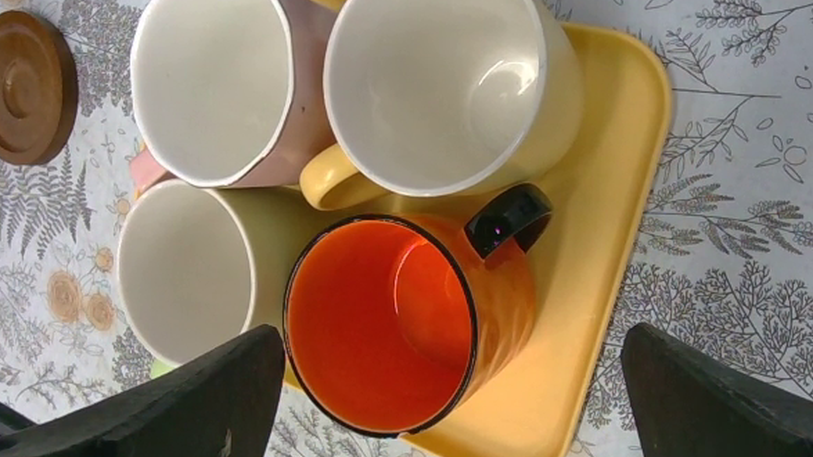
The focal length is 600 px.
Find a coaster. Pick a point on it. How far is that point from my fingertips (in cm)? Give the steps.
Where the fingertips would meet: at (452, 337), depth ≈ 14.9 cm
Coaster: at (24, 89), depth ≈ 43.4 cm
Forward = object depth - fingertip depth = 43.4 - 14.9 = 28.5 cm
Right of the fingertips ≈ -31.5 cm
Down from the fingertips ≈ -14.6 cm
Total distance = √(forward² + right² + down²) = √(28.5² + (-31.5)² + (-14.6)²) = 44.9 cm
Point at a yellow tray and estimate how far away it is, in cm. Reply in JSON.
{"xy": [504, 435], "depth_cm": 30.6}
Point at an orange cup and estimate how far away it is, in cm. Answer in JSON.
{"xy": [412, 291], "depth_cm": 31.2}
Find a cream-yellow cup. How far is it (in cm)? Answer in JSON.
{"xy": [452, 68], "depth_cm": 26.8}
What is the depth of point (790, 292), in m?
0.25
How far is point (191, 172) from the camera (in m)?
0.23
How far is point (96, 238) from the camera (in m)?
0.43
